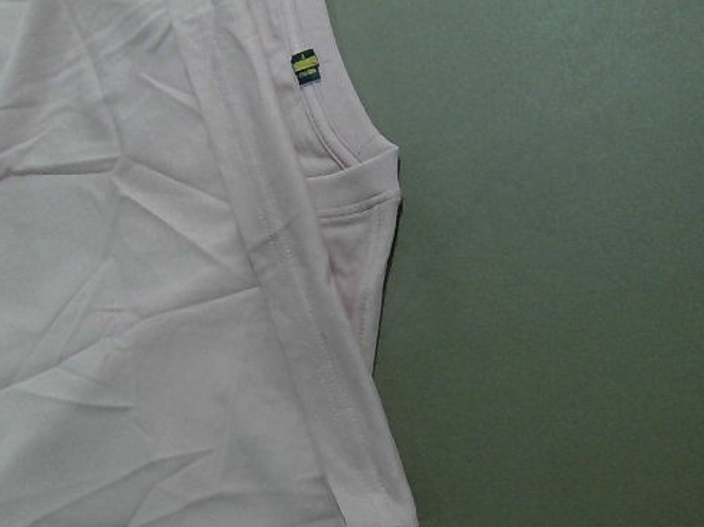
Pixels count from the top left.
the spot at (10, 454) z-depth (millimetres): 327
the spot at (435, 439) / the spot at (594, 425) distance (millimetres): 61
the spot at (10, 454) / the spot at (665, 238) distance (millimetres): 314
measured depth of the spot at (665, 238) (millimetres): 255
